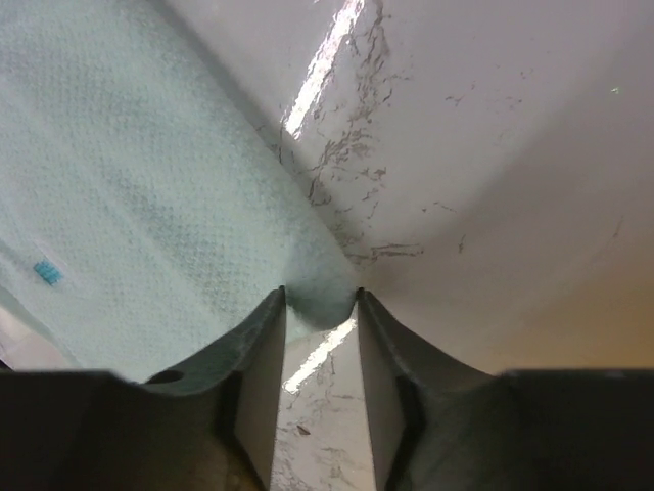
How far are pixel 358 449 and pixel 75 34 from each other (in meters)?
0.222

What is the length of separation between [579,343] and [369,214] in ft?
0.264

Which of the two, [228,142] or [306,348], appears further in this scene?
[306,348]

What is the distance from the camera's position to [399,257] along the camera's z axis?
142mm

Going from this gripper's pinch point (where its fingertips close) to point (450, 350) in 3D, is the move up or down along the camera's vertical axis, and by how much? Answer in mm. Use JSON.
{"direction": "down", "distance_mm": 19}

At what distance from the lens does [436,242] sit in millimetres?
134

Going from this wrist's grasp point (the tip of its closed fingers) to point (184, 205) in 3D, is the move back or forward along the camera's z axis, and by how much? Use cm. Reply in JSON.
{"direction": "forward", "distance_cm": 1.9}

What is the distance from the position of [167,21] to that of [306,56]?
0.055 metres

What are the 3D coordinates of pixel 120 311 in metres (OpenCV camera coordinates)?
(-0.114, 0.036, 0.221)

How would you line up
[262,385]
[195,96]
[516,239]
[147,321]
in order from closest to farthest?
[262,385] → [516,239] → [195,96] → [147,321]

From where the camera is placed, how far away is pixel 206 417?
0.049m

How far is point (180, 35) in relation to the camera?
13.9 centimetres

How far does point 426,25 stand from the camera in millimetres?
107

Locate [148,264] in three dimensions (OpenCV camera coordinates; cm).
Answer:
(-8.6, 0.9, 19.5)

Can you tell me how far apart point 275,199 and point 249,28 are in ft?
0.187

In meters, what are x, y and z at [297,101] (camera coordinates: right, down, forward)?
(-0.009, -0.048, 0.132)

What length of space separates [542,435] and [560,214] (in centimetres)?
10.0

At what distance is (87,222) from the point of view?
0.201 meters

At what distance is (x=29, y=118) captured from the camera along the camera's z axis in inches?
7.26

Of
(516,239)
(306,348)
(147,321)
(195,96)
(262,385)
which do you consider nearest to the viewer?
(262,385)

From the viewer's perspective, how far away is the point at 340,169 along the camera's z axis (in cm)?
13.6

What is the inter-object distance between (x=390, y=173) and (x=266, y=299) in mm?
59

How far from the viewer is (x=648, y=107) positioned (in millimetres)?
96

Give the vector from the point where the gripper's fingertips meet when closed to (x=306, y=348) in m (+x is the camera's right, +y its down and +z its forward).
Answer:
(-0.007, 0.026, 0.034)

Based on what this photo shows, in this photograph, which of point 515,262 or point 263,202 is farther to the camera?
point 263,202

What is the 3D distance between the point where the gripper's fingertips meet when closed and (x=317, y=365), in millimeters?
50
